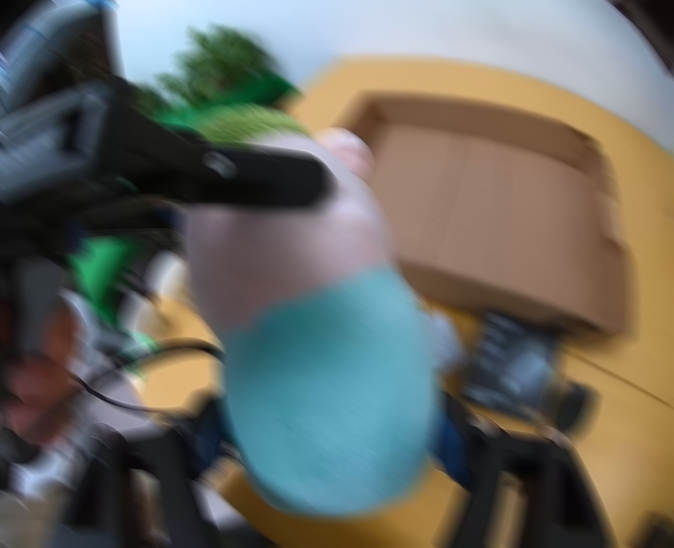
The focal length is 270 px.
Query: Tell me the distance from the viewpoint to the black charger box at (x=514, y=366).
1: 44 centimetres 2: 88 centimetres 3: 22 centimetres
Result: 3
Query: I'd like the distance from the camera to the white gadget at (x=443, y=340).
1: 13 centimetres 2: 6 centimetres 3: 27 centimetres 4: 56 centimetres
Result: 3
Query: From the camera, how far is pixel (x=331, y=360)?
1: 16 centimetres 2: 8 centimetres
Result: 2
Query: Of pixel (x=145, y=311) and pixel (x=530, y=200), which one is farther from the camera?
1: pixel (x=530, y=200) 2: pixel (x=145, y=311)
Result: 2
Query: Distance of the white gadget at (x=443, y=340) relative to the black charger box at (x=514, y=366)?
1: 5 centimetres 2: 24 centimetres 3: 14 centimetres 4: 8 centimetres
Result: 4
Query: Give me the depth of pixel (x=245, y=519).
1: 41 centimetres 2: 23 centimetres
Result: 2
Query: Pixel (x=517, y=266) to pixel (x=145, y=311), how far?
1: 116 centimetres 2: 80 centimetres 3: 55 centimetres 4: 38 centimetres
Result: 3
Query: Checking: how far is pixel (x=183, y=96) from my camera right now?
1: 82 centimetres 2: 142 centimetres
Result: 1
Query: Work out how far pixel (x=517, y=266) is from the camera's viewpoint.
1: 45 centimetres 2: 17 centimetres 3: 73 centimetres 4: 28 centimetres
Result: 4
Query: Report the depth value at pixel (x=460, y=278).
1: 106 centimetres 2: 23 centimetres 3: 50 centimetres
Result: 2
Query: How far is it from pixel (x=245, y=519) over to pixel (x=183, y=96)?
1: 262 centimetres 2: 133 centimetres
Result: 2
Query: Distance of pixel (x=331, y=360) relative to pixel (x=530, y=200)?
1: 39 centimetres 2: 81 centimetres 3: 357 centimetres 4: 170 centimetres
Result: 1
